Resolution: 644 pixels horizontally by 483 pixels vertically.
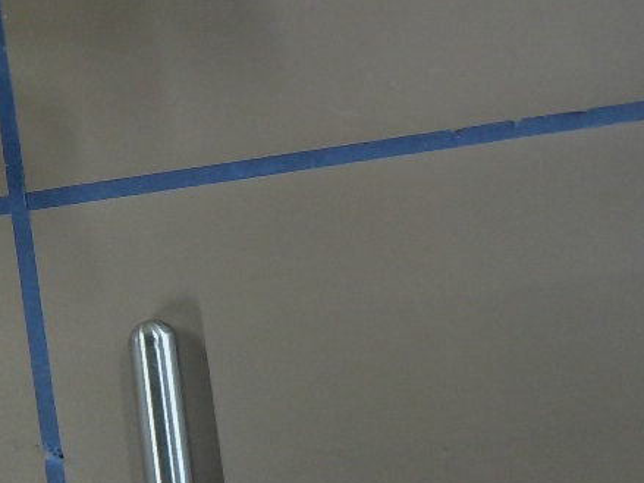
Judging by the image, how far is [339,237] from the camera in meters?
0.355

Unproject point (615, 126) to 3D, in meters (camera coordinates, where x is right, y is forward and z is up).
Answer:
(0.149, 0.347, 0.058)

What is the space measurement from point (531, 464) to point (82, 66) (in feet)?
1.027

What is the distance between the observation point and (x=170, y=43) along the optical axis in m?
0.368

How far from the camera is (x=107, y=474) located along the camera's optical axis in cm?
35.8

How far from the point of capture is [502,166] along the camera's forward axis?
1.149 ft

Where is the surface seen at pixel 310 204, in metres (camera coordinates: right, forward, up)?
(-0.006, 0.357, 0.019)

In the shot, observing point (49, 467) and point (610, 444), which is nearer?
point (610, 444)

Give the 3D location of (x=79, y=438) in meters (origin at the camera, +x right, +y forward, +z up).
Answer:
(-0.128, 0.360, -0.104)

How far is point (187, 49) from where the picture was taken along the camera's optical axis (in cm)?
36.7

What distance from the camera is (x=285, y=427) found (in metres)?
0.352

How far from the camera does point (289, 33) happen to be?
36.3cm

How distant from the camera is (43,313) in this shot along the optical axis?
36.5 centimetres

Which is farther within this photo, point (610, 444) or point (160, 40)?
point (160, 40)

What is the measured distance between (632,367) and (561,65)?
0.158m

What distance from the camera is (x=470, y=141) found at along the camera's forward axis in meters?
0.352

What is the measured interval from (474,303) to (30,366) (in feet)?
0.776

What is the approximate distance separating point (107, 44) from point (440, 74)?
17.6 cm

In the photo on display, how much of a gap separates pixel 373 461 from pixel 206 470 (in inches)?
3.42

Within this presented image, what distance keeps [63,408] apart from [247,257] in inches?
4.97

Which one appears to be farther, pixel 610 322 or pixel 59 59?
pixel 59 59
